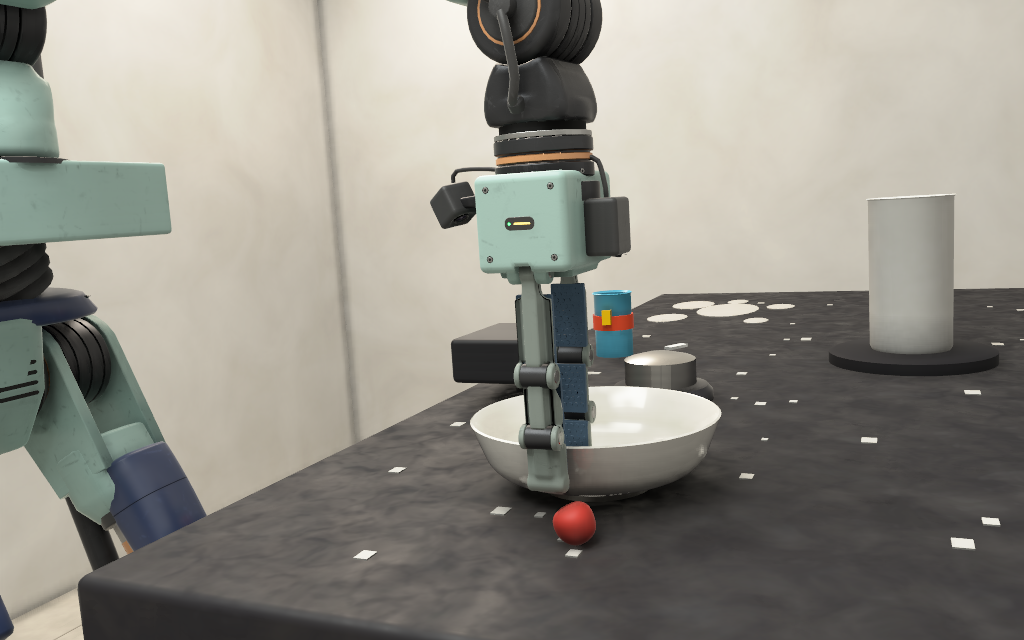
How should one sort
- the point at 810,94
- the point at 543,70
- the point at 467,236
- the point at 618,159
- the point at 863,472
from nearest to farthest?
the point at 543,70 → the point at 863,472 → the point at 810,94 → the point at 618,159 → the point at 467,236

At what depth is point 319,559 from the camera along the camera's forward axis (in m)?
0.557

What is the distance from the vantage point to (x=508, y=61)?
511 millimetres

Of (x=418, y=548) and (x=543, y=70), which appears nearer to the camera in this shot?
(x=543, y=70)

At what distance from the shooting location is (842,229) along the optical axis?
2.692 metres

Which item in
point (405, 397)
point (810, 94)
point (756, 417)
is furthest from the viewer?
point (405, 397)

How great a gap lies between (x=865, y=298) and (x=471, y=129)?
71.08 inches

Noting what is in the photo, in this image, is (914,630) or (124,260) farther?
(124,260)

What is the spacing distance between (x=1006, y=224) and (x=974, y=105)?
355mm

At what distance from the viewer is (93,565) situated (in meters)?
1.038

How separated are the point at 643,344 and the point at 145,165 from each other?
72.1 centimetres

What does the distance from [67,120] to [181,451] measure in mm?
1014

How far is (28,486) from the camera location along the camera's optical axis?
2196 mm

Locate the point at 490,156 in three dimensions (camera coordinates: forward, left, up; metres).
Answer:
(3.123, 0.077, 0.587)

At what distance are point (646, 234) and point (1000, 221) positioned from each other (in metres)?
1.048

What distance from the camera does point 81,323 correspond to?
1039 mm

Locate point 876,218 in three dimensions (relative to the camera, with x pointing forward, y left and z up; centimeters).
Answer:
(102.6, -43.0, 12.0)

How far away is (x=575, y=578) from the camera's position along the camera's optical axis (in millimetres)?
505

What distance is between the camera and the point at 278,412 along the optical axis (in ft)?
10.145

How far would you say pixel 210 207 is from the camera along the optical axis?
278.9 cm

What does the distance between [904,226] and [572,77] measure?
2.037 ft

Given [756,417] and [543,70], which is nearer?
[543,70]

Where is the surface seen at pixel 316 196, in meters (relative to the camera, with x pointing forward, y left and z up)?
(3.303, 0.742, 0.469)
